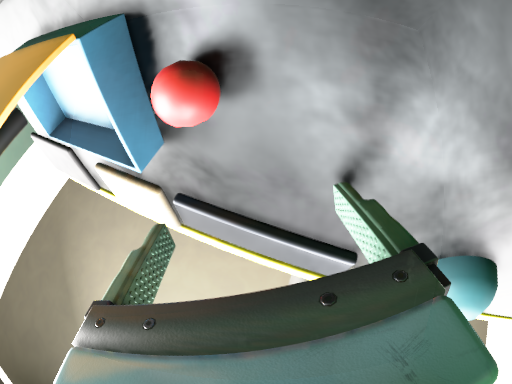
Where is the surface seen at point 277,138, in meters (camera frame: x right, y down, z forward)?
(0.013, -0.032, 0.139)

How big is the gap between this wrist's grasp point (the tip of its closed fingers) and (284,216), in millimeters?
66

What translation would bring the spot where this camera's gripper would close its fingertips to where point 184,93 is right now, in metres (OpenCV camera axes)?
(-0.027, -0.060, -0.056)

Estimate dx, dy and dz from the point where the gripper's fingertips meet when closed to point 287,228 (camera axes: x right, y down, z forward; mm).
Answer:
(34, 19, 76)

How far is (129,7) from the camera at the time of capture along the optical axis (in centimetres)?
9.0

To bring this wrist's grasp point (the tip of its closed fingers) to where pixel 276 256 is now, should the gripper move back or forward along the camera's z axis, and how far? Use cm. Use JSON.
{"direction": "forward", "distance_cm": 10.7}

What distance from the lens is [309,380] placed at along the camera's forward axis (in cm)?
3.5

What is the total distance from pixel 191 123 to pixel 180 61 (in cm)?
3.2

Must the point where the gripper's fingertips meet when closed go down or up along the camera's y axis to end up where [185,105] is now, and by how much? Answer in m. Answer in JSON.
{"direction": "up", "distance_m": 0.055}

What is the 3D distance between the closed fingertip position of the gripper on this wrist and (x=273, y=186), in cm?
3.9

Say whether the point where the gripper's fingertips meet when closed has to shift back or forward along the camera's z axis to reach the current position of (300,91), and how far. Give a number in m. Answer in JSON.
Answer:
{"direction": "back", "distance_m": 0.044}

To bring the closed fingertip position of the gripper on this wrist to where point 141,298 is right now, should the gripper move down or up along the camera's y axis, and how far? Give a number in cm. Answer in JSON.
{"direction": "down", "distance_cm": 3.5}

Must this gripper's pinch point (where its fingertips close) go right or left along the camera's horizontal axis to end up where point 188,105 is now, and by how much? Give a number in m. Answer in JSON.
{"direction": "left", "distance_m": 0.026}

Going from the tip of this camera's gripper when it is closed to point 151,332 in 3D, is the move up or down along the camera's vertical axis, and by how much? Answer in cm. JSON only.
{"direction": "down", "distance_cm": 2.3}

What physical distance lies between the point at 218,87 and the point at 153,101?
0.032 meters

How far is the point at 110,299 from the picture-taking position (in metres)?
0.086

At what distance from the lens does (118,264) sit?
9.342ft

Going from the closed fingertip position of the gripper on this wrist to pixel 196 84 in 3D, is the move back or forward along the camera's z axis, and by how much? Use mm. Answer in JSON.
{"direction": "back", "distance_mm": 55}

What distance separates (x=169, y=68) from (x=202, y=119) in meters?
0.030

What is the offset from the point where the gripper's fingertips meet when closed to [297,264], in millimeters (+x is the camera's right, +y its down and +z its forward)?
(50, 64, 105)
